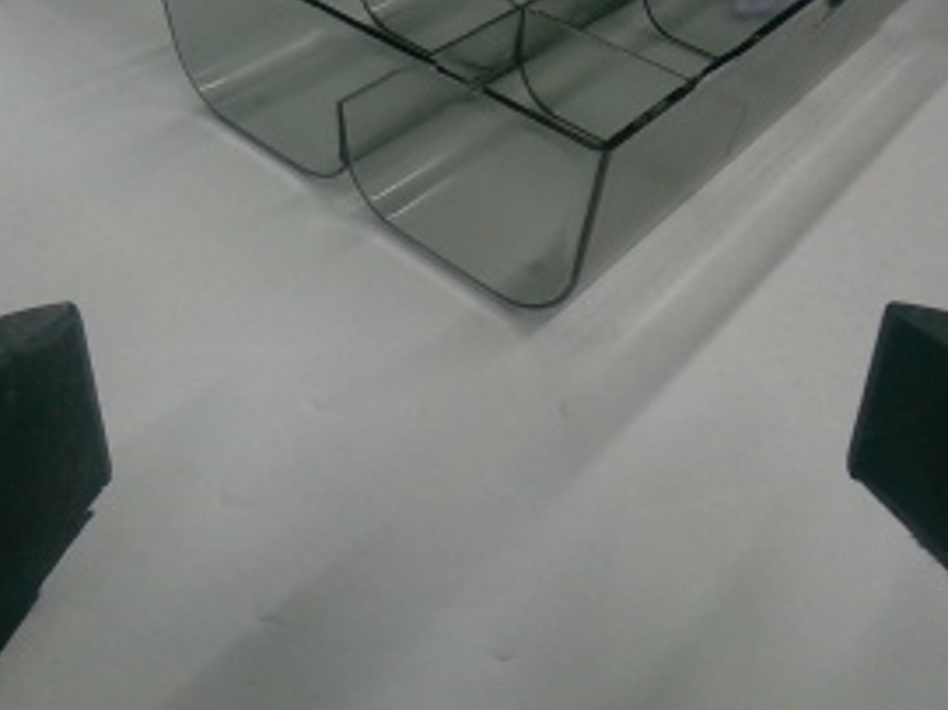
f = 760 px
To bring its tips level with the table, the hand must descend 34 millimeters.
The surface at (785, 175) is 0 millimeters above the table.
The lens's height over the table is 116 millimeters.
